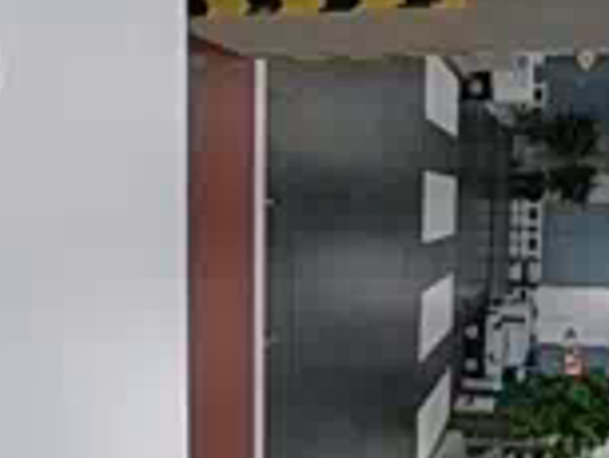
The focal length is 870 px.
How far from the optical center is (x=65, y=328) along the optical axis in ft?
1.36

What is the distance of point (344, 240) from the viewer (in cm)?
447.0

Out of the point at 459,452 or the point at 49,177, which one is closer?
the point at 49,177

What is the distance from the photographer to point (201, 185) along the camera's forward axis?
8.866 ft

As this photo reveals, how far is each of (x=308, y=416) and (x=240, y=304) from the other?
3.418 feet

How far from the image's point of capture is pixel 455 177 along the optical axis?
8405 millimetres

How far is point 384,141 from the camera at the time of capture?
17.450ft

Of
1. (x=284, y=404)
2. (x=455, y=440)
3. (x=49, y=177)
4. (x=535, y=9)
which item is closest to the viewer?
(x=49, y=177)

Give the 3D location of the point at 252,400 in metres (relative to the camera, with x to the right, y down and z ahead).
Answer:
(-0.194, 0.651, 3.232)

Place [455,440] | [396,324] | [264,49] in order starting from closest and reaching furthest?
[264,49], [396,324], [455,440]

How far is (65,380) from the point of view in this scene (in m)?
0.42

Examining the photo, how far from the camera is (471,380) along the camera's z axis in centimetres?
939.2

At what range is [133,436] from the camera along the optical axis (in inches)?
18.82

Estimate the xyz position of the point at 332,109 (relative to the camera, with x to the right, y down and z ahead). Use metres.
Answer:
(0.136, -0.559, 4.166)

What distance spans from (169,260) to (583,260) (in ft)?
36.19

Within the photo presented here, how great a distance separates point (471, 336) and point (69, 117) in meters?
9.57

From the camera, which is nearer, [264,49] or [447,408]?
[264,49]

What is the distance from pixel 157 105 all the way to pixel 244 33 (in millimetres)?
1999

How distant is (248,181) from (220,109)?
0.35 metres

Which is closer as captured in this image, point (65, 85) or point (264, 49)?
point (65, 85)

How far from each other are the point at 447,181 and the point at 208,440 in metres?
5.56

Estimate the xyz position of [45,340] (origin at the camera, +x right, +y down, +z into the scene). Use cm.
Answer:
(-11.9, 5.2, 40.0)

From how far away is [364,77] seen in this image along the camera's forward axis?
473.1 cm
